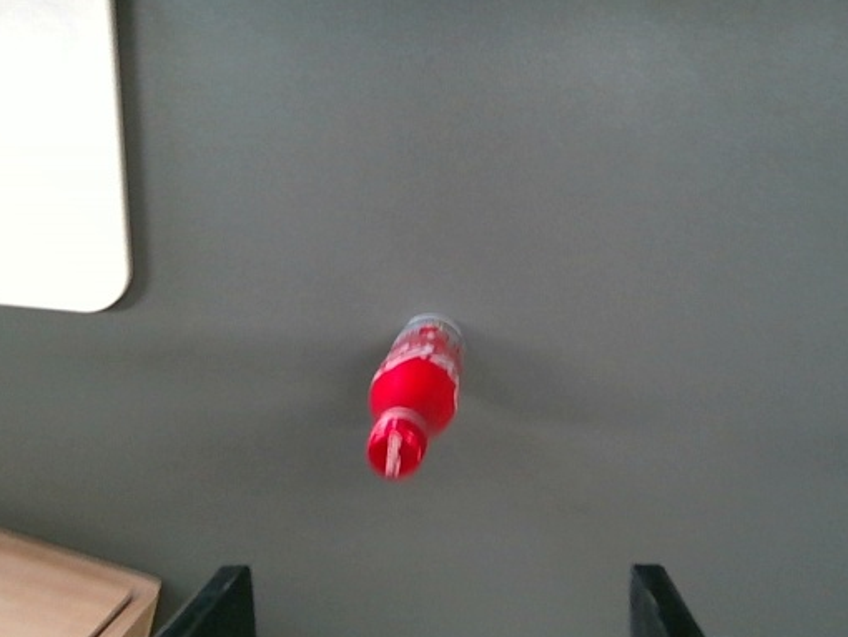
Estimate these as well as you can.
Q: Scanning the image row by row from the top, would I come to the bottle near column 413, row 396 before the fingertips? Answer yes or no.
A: yes
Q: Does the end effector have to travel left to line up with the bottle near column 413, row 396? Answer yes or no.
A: yes
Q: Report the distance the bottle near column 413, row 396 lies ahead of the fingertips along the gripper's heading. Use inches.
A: 6.9 in
